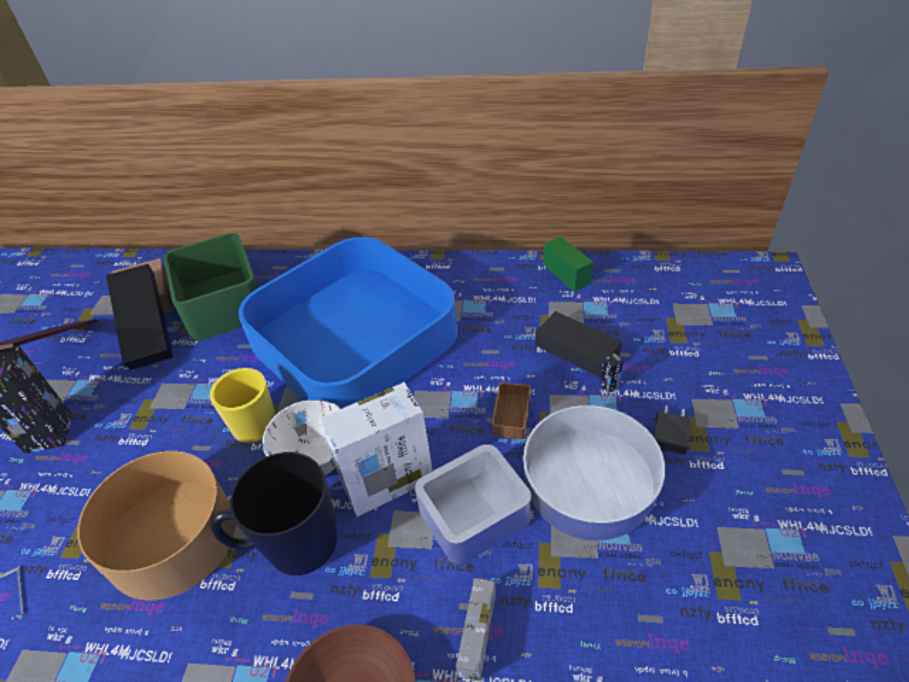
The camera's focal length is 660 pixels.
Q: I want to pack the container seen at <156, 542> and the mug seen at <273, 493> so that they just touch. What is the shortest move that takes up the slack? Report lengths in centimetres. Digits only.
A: 0.8
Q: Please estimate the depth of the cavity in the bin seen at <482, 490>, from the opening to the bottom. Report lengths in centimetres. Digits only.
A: 3.6
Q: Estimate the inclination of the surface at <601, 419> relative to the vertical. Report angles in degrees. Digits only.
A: 4
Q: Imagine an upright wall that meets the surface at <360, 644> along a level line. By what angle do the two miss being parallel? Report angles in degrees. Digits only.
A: 44
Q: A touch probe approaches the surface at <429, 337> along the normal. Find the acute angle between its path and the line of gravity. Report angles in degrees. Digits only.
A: 89
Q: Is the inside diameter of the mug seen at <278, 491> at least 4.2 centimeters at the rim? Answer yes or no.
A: Yes.
